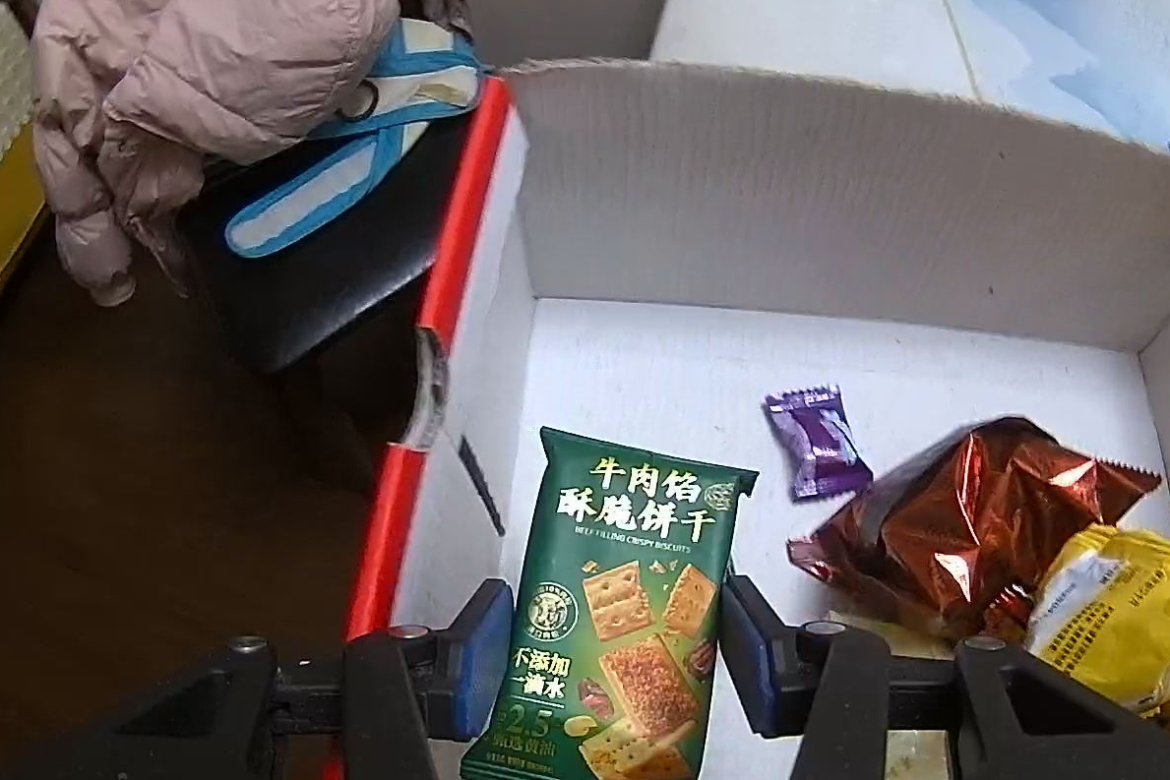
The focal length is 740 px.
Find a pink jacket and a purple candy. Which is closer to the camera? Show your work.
Pink jacket: pixel (227, 31), depth ≈ 57.0 cm
Purple candy: pixel (816, 440), depth ≈ 24.6 cm
Depths: 24.6 < 57.0
Answer: purple candy
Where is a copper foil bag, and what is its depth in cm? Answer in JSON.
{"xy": [969, 523], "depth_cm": 17.8}
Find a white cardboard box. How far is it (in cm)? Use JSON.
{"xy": [820, 199], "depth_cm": 23.0}
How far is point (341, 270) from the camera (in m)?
0.68
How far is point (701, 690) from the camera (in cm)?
14.2
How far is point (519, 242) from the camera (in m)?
0.24
